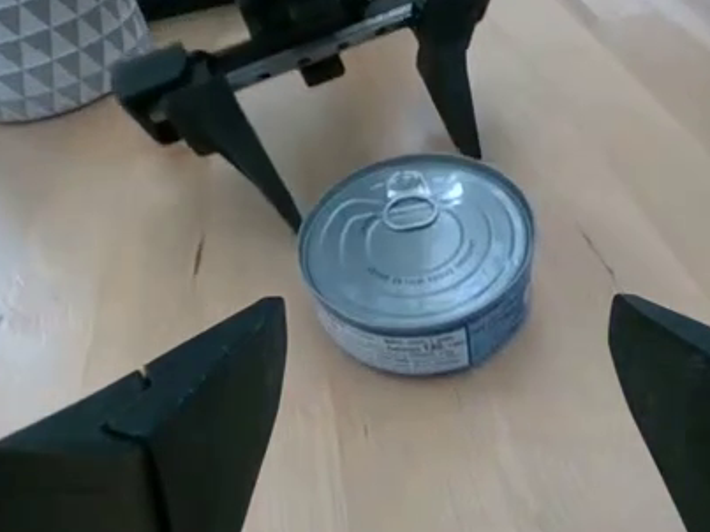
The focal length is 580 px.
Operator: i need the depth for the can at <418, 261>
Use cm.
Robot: roughly 18.7 centimeters
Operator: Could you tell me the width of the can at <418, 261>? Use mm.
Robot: roughly 77 millimeters
